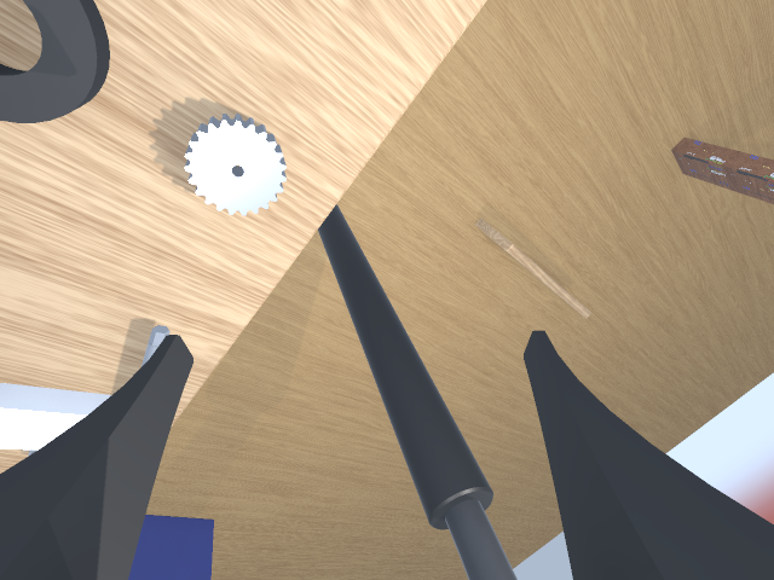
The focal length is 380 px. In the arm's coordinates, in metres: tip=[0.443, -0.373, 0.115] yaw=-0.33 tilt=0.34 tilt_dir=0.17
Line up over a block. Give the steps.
Block: pixel (40, 413)
Spot straight below the gripper: (299, 187)
Offset right in the image ~ -0.170 m
Offset up in the image ~ -0.110 m
Image right, in the arm's axes = (cos(yaw), sin(yaw)) = (cos(-0.33), sin(-0.33)) = (0.946, -0.324)
Image up, in the arm's axes = (-sin(yaw), cos(yaw)) = (0.324, 0.946)
Move = offset right * image right + offset up * image up = -0.170 * (0.946, -0.324) + (-0.110) * (0.324, 0.946) = (-0.196, -0.049) m
Goal = tip + move = (0.443, -0.373) + (-0.196, -0.049) = (0.247, -0.422) m
Length of the move = sqrt((-0.196)**2 + (-0.049)**2) = 0.202 m
Lined up to begin with (within 0.02 m)? 0.202 >= 0.02, so no
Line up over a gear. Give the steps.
Gear: pixel (230, 151)
Spot straight below the gripper: (299, 187)
Offset right in the image ~ -0.031 m
Offset up in the image ~ 0.028 m
Image right, in the arm's axes = (cos(yaw), sin(yaw)) = (cos(-0.33), sin(-0.33)) = (0.946, -0.324)
Image up, in the arm's axes = (-sin(yaw), cos(yaw)) = (0.324, 0.946)
Move = offset right * image right + offset up * image up = -0.031 * (0.946, -0.324) + 0.028 * (0.324, 0.946) = (-0.020, 0.037) m
Goal = tip + move = (0.443, -0.373) + (-0.020, 0.037) = (0.423, -0.336) m
Length of the move = sqrt((-0.020)**2 + 0.037**2) = 0.042 m
Lined up to begin with (within 0.02 m)? 0.042 >= 0.02, so no
